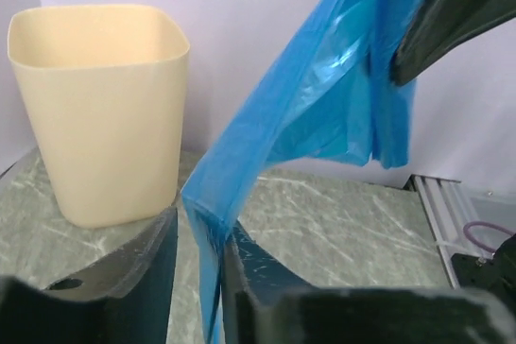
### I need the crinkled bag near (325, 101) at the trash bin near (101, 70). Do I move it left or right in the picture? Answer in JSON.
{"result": "left"}

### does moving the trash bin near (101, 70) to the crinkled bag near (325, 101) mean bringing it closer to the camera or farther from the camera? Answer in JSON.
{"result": "closer"}

